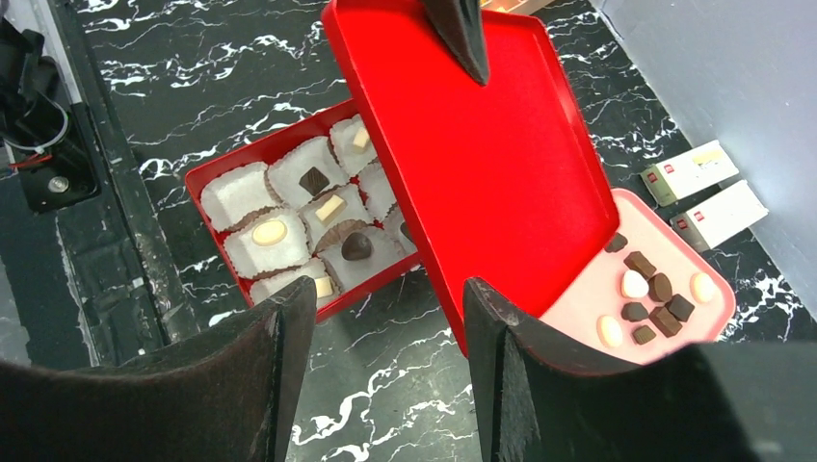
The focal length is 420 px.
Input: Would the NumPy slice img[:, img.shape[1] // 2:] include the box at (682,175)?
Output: yes
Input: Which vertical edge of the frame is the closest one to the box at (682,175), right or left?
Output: right
